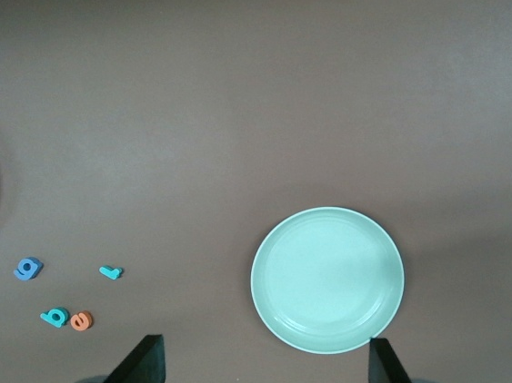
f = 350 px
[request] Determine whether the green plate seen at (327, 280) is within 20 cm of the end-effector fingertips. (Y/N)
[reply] N
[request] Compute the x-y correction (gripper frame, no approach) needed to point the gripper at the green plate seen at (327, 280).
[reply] right 6.0 cm / down 6.1 cm
